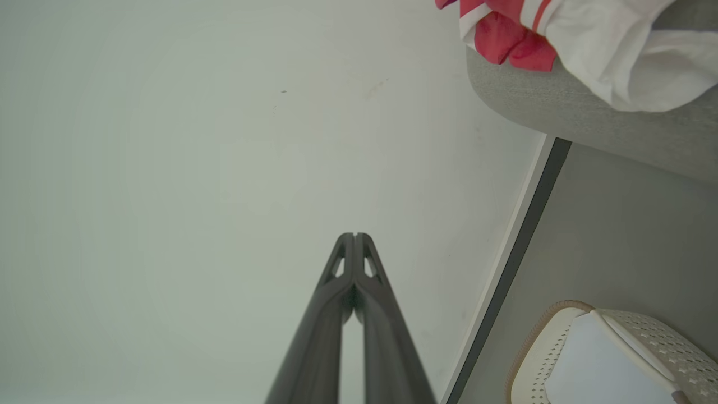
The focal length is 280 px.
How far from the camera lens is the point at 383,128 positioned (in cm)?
53.3

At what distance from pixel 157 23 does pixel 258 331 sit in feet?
2.36

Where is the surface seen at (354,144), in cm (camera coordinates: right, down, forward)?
(-0.6, -15.9, 54.3)

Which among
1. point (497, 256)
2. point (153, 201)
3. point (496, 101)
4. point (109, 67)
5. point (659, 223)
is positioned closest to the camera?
point (496, 101)

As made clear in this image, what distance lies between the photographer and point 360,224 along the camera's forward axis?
24.55 inches

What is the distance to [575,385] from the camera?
0.44 meters

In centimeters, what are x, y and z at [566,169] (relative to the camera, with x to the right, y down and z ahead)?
(46.1, -11.9, 58.2)

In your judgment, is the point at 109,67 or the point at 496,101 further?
the point at 109,67

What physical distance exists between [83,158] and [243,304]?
0.47 meters

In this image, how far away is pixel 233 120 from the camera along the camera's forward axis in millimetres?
513

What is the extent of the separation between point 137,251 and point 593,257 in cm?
98.3

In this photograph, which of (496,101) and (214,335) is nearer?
(496,101)

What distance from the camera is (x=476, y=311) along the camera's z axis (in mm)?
764

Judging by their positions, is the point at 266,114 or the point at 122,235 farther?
the point at 122,235

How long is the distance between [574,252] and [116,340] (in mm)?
1195

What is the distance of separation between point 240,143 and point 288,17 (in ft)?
0.78

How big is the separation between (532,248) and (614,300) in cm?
22.0

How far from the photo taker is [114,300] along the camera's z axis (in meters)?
0.69

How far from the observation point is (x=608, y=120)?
0.613 feet

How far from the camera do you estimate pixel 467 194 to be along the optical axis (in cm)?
60.4

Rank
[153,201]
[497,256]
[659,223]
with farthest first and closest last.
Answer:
[497,256] → [153,201] → [659,223]

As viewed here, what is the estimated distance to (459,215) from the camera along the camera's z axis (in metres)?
0.63

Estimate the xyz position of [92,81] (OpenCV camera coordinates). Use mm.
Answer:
(-477, -257, 467)
